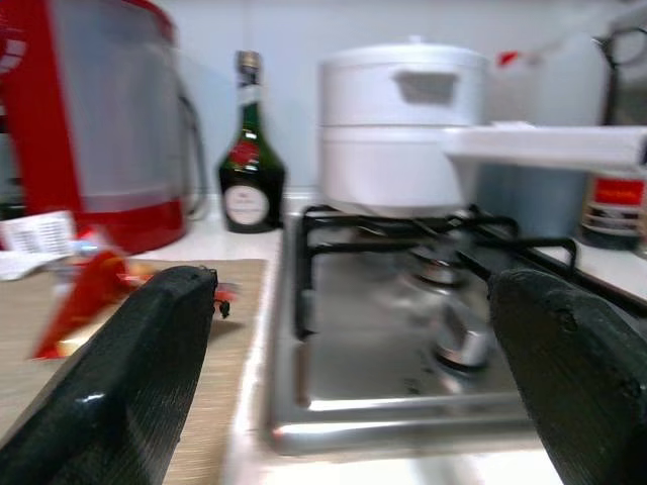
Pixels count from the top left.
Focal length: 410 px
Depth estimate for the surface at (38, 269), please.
0.401 metres.

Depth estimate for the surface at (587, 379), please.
0.066 metres.

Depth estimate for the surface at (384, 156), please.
0.423 metres.

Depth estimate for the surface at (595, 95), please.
0.491 metres.

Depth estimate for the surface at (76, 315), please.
0.223 metres.

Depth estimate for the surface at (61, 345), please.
0.214 metres.

